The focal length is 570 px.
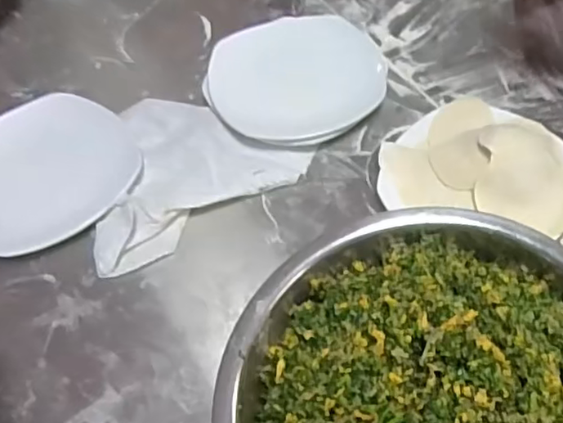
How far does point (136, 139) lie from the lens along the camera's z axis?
63.1 centimetres

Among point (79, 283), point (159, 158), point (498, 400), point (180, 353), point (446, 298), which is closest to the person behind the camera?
point (498, 400)

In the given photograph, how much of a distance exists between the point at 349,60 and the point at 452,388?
1.448ft

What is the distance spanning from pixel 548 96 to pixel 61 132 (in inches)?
20.21

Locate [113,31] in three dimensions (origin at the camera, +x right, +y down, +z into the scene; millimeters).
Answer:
(-196, -215, 777)

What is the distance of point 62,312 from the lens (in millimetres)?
538

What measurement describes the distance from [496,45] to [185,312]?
0.468 metres

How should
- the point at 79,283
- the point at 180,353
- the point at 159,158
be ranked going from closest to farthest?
the point at 180,353 < the point at 79,283 < the point at 159,158

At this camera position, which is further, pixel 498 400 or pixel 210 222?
pixel 210 222

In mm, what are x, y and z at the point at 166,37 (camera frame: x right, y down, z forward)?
(-132, -208, 760)

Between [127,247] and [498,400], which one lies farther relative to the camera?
[127,247]

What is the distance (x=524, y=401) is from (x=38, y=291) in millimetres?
425

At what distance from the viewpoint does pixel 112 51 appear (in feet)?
2.473

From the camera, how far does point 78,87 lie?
714 mm

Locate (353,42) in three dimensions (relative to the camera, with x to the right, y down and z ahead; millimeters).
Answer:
(88, -197, 696)

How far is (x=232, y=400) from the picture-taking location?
1.236 ft

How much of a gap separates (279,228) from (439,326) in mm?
229

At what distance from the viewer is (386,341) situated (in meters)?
0.362

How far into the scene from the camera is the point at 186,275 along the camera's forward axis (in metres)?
0.539

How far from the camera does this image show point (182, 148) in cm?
62.1

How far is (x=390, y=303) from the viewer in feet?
1.265

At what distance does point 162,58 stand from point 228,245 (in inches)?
11.49

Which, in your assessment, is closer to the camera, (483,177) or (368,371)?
(368,371)
